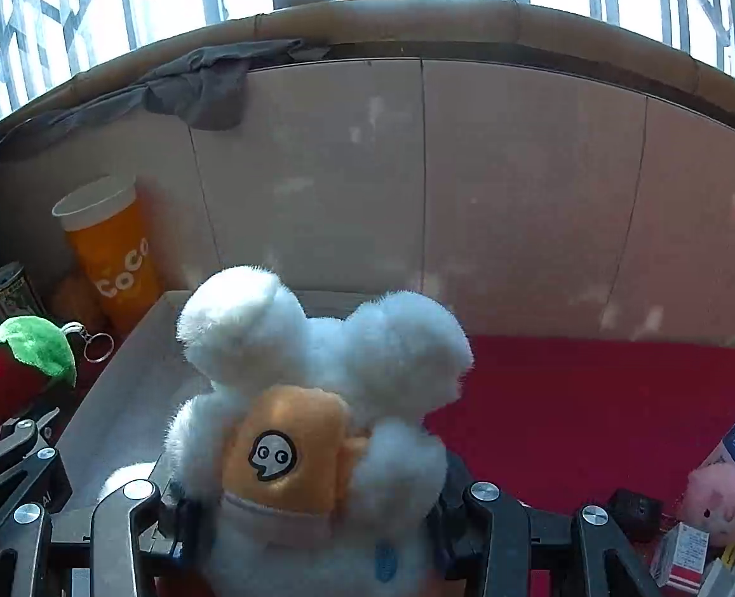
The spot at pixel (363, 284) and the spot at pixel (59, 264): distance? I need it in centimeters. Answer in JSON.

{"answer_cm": 38.2}

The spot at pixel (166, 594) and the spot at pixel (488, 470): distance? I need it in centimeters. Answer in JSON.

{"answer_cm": 24.0}

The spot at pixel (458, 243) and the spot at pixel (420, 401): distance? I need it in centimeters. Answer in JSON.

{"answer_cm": 26.8}

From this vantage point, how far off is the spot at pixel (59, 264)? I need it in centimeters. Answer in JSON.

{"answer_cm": 38.0}

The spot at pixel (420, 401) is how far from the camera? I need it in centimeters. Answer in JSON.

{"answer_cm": 8.0}

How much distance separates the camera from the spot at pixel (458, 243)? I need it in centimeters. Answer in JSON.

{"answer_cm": 33.0}

